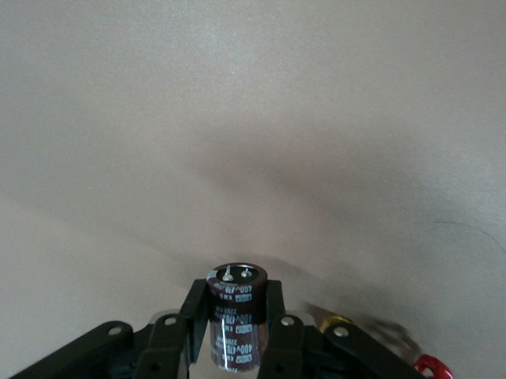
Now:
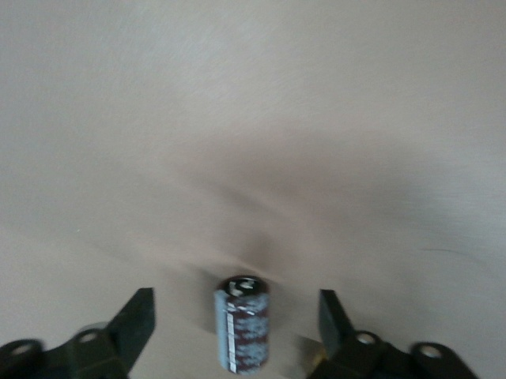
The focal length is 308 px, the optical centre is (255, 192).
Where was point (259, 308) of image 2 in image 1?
moved
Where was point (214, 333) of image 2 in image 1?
hidden
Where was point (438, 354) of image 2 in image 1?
on the gripper
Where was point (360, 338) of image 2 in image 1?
on the gripper
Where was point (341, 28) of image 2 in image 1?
out of view
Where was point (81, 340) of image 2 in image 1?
on the gripper
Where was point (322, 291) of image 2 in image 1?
on the gripper
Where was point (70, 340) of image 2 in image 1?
on the gripper
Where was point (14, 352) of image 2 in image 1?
on the gripper
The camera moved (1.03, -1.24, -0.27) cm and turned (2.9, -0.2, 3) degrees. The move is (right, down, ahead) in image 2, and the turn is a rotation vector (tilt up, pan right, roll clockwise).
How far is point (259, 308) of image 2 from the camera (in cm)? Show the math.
In image 1: it moved, so can't triangulate
Depth by eye ≈ 16.7 cm
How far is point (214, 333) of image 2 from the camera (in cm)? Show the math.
In image 1: hidden, so can't triangulate
Depth by eye ≈ 20.1 cm
